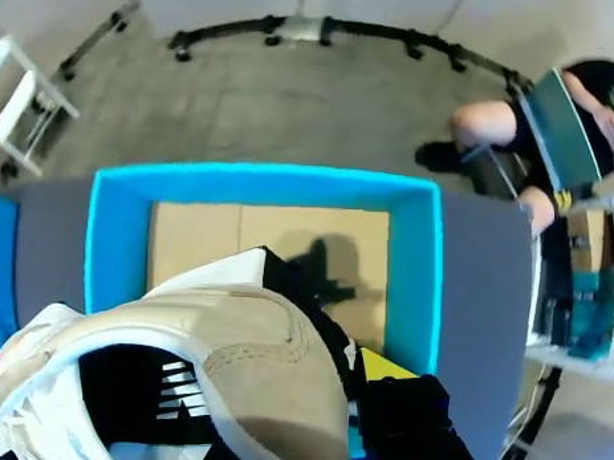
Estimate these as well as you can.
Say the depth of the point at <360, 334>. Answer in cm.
The camera is 37.3 centimeters from the point at <360, 334>.
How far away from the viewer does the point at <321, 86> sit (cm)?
Around 127.6 centimeters.
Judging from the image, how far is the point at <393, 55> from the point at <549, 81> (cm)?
roughly 104.8 centimeters
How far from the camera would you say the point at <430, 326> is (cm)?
Roughly 25.1 centimeters.
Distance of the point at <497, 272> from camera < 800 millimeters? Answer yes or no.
Yes
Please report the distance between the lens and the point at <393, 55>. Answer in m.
Somewhere near 1.342 meters.
